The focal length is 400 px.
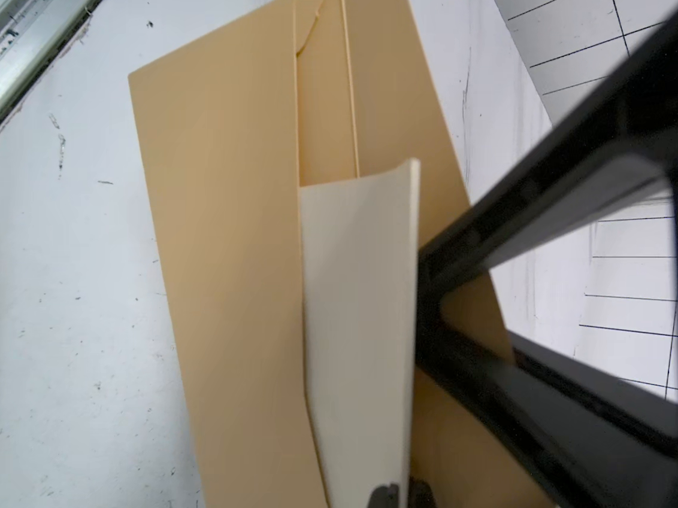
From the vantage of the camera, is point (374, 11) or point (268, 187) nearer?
point (374, 11)

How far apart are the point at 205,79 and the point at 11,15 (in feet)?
0.452

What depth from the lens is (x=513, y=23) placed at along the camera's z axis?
52.8 centimetres

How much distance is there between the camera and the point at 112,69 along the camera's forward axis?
0.231 metres

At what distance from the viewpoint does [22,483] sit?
203 millimetres

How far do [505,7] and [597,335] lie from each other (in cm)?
49.2

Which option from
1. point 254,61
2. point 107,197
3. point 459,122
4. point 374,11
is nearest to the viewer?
point 374,11

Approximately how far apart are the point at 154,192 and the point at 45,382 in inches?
4.73

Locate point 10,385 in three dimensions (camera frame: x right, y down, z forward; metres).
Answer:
(-0.143, 0.055, 0.202)

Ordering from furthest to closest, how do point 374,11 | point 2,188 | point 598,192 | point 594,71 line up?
point 594,71
point 2,188
point 374,11
point 598,192

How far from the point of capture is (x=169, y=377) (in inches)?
9.47

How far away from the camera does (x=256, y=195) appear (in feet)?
0.414

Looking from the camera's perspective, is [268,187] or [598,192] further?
[268,187]

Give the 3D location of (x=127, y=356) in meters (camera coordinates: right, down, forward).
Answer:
(-0.108, 0.051, 0.229)

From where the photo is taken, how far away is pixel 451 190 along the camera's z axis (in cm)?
9.0

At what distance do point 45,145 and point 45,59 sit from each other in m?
0.037

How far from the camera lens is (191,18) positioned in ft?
0.842

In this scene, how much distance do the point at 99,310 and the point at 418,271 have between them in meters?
0.191

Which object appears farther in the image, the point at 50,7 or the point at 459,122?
the point at 459,122

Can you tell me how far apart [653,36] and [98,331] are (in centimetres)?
24.4

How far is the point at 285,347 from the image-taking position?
12.9cm

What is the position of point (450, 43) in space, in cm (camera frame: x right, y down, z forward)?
(11.8, -20.2, 41.5)

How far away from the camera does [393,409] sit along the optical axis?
84mm
